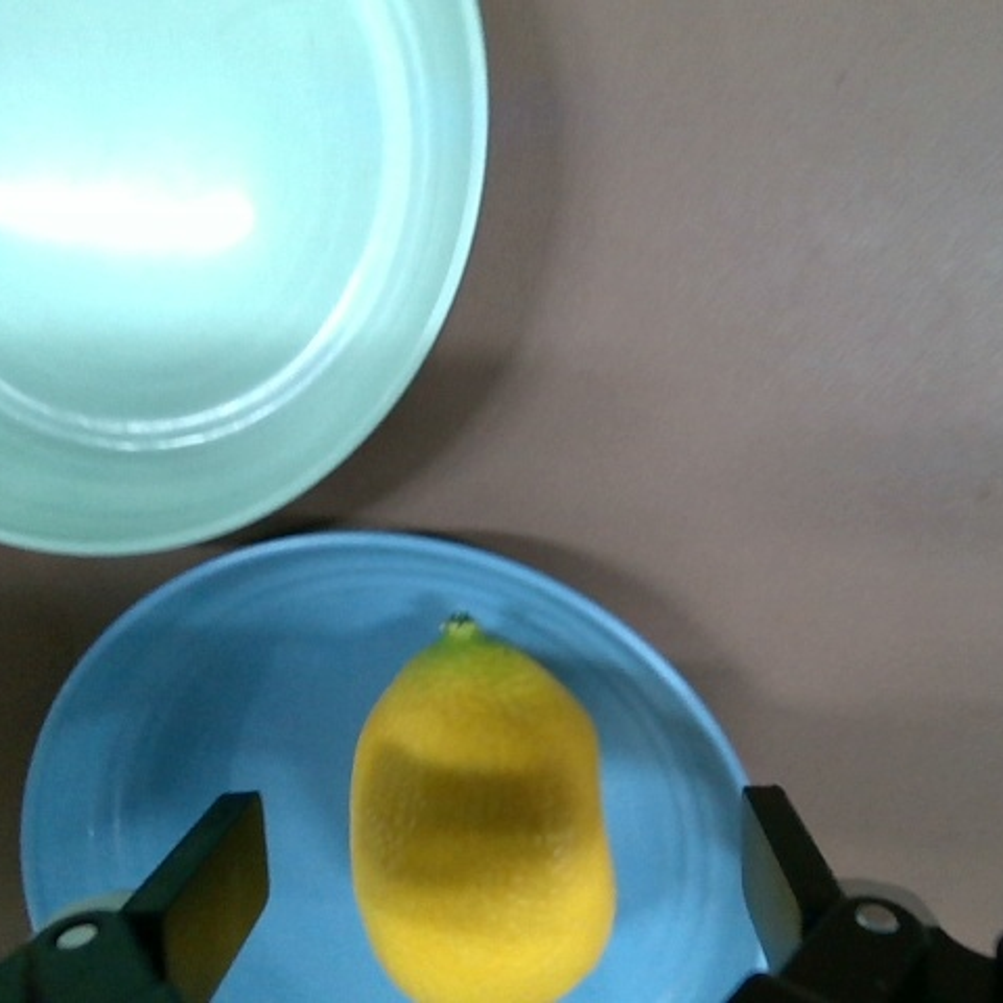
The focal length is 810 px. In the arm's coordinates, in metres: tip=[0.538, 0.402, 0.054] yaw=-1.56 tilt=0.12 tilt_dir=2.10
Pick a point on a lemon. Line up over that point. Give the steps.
Lemon: pixel (481, 849)
Going straight down, the gripper lands at: (507, 795)
Offset right in the picture ≈ -0.004 m
Offset up in the picture ≈ -0.010 m
Picture right, in the arm's axes = (cos(yaw), sin(yaw)) = (cos(-1.56), sin(-1.56)) = (0.011, -1.000)
Picture up, in the arm's axes = (-sin(yaw), cos(yaw)) = (1.000, 0.011)
Move = offset right × picture right + offset up × picture up = -0.004 × (0.011, -1.000) + (-0.010) × (1.000, 0.011) = (-0.010, 0.004) m
New position = tip + move = (0.538, 0.402) + (-0.010, 0.004) = (0.528, 0.406) m
Distance to move = √((-0.010)² + 0.004²) = 0.011 m
Lined up already (within 0.02 m)? 0.011 < 0.02, so yes
